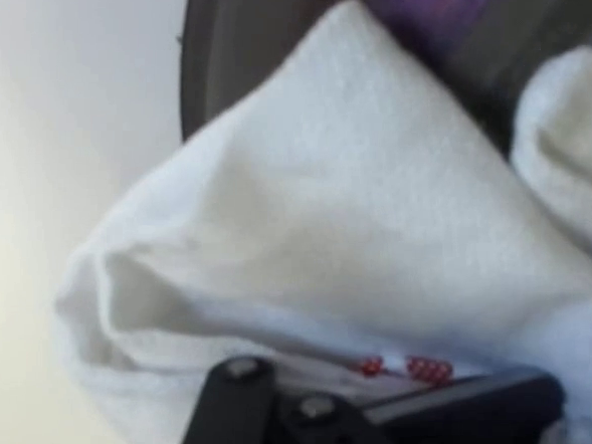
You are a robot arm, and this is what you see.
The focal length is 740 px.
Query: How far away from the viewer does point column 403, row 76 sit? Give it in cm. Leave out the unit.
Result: 12.3
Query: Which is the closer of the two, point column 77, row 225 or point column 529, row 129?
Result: point column 529, row 129
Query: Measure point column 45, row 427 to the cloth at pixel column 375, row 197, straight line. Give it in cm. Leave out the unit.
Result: 16.6
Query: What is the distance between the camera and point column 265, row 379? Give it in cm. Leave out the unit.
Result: 12.6
